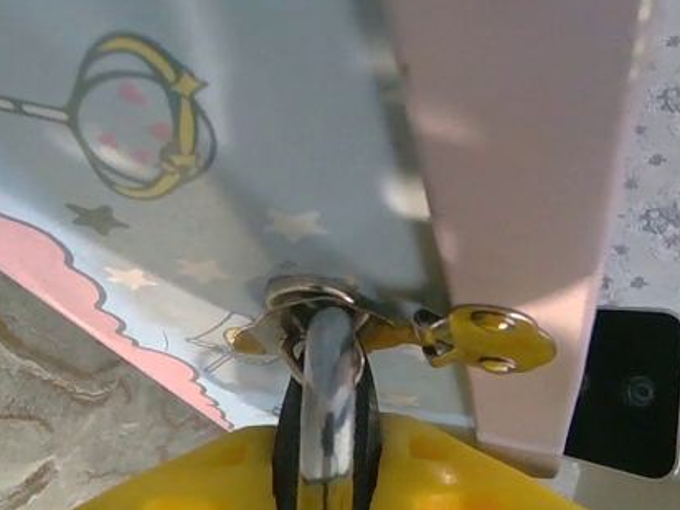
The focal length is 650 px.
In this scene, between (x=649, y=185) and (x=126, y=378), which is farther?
(x=649, y=185)

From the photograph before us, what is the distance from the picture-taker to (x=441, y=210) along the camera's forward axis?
6.3 centimetres

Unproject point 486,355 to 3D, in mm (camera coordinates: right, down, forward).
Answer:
(19, 13, 87)

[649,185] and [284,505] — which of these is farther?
[649,185]

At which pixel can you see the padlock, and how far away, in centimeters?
(329, 395), 7.1 centimeters

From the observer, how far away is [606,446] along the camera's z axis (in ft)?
0.569

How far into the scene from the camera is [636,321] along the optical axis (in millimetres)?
175

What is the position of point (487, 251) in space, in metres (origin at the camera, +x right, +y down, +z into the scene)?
(0.015, 0.000, 0.067)

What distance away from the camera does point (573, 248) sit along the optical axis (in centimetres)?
6.4

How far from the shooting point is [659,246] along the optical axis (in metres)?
0.601

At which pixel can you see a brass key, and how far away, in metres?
(486, 339), 0.083 metres

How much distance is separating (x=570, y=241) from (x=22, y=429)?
0.112 metres

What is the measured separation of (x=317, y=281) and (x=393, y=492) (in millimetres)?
26

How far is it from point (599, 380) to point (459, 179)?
140 mm

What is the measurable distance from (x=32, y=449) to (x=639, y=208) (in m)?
0.593

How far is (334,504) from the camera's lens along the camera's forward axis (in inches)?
2.70

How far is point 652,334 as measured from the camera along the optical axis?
6.72 inches

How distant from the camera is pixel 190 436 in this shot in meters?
0.187

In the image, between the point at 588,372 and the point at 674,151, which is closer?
the point at 588,372
